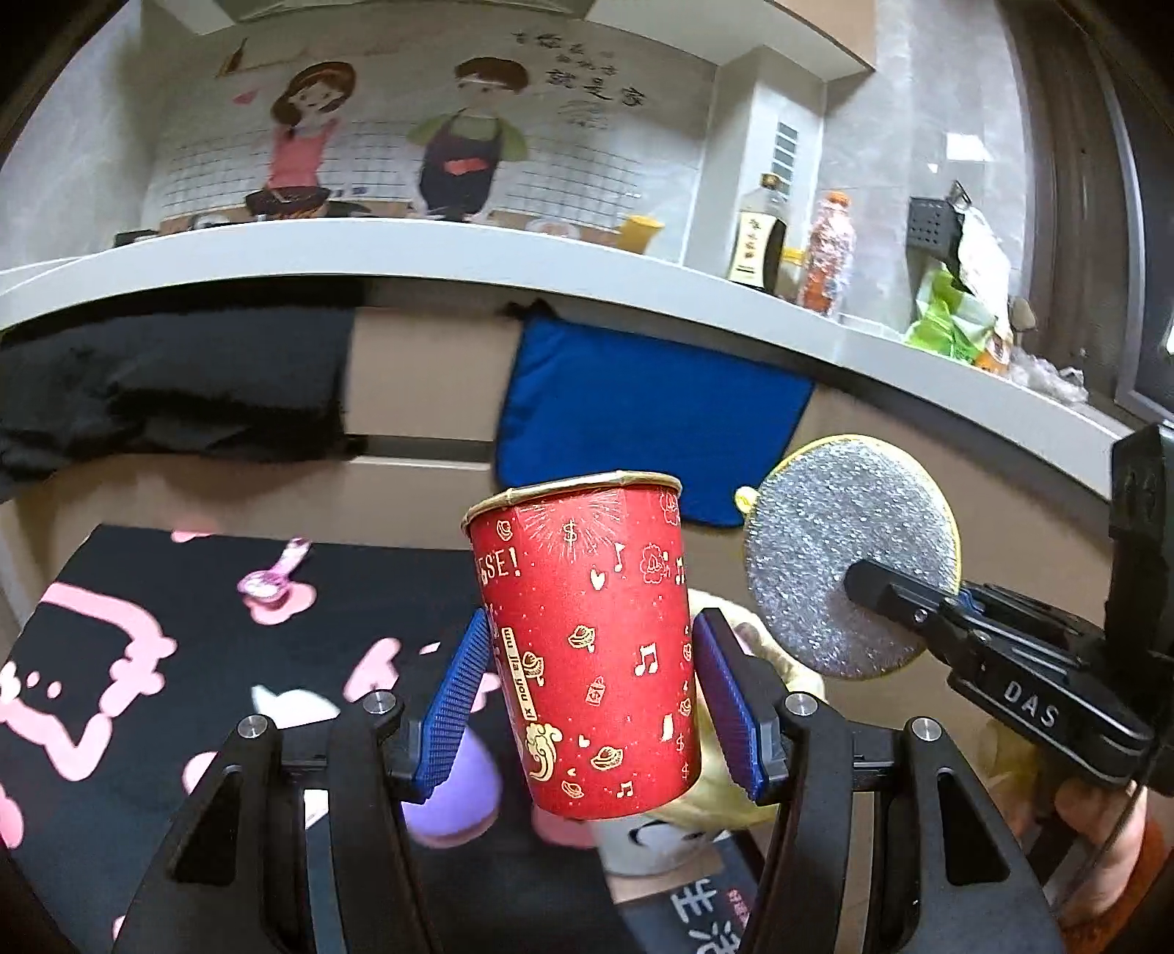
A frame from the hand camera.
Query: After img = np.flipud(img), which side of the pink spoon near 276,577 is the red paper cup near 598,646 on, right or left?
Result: right
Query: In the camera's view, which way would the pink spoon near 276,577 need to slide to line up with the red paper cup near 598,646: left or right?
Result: right
